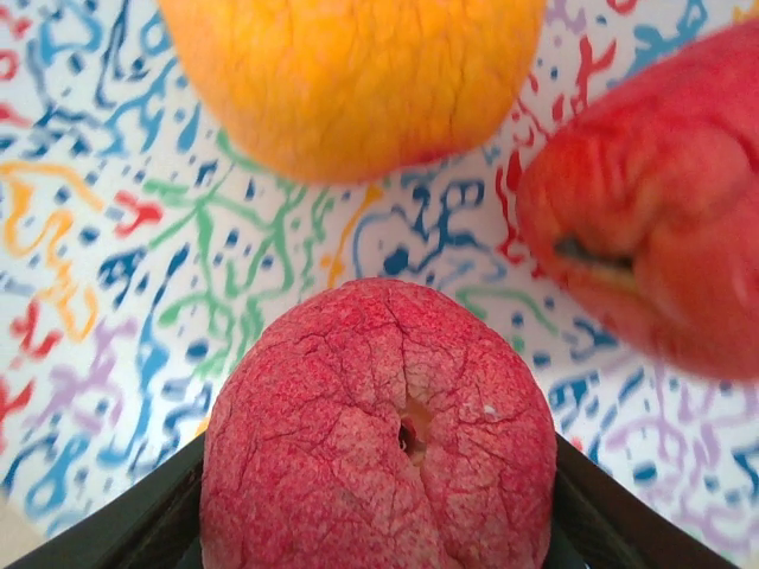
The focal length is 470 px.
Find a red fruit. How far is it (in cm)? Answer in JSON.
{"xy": [381, 435], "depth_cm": 6.8}
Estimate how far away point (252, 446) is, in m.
0.068
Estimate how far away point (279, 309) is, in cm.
12.1
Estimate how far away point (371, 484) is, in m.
0.064
